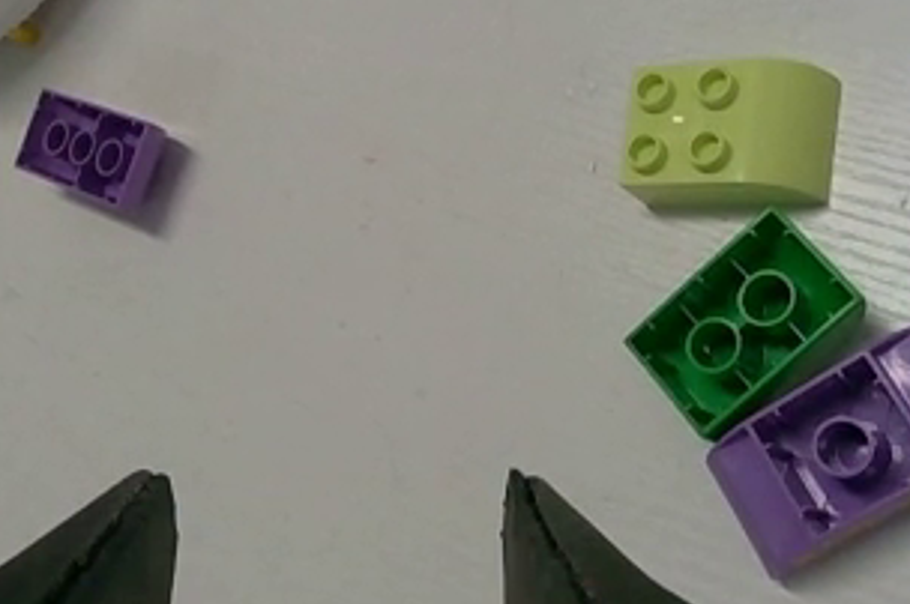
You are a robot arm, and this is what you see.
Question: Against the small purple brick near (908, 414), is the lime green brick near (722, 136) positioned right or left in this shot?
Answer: Left.

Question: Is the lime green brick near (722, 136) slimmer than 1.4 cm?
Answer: No.

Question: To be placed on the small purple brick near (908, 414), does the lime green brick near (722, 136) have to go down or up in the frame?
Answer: Down.

